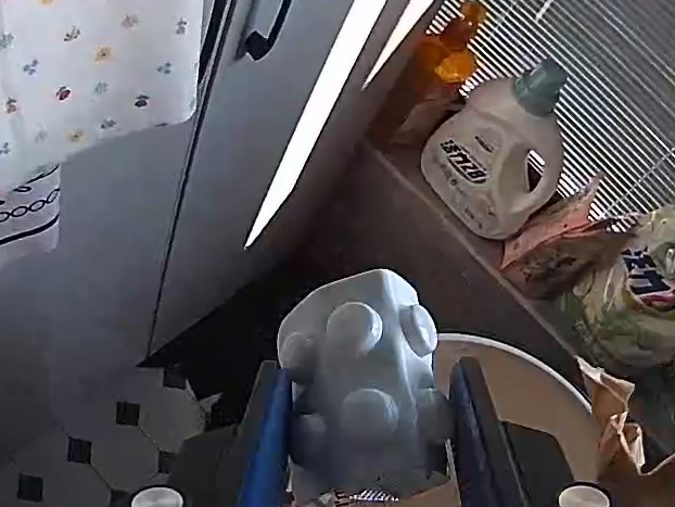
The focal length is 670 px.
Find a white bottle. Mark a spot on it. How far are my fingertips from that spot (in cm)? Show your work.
Where the fingertips would meet: pixel (363, 385), depth ≈ 13.1 cm
White bottle: pixel (476, 160), depth ≈ 81.8 cm
Ahead = object depth - fingertip depth = 81.8 - 13.1 = 68.7 cm
Right of the fingertips ≈ 14.0 cm
Down from the fingertips ≈ -9.8 cm
Total distance = √(ahead² + right² + down²) = √(68.7² + 14.0² + (-9.8)²) = 70.8 cm
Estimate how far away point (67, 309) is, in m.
0.57
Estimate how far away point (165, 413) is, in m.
0.98
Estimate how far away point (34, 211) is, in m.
0.36
